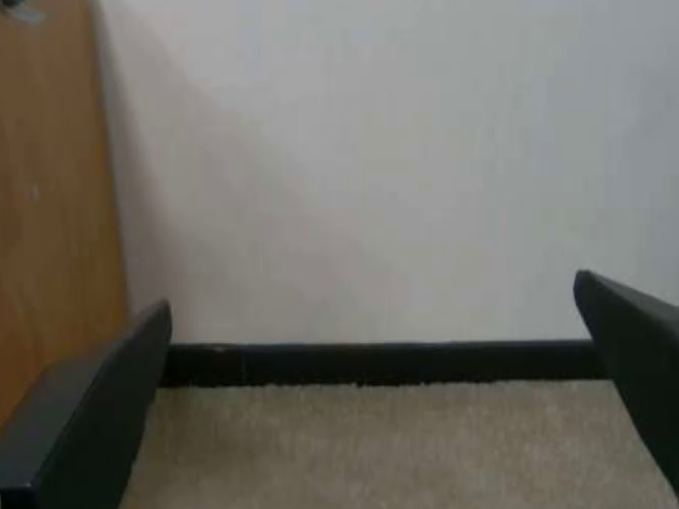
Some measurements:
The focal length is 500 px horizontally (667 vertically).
- How far is the spot at pixel <527, 167> from me, looking through this camera?
- 64.0 centimeters
- Looking at this photo, what's the depth of the spot at pixel <231, 277>?
- 67.5 centimeters
- Camera distance of the spot at pixel <303, 123>?
- 61.4 centimeters
- Who is nearer to the camera, the spot at pixel <493, 99> or the spot at pixel <60, 236>?
- The spot at pixel <60, 236>
- In this photo, does the spot at pixel <241, 97> lie less than 30 centimeters from the point the shot was taken from? Write 1 for yes and 0 for no.
- 0
- How far apart, point to point, are the spot at pixel <60, 236> and the spot at pixel <527, 167>?
- 54.8 centimeters
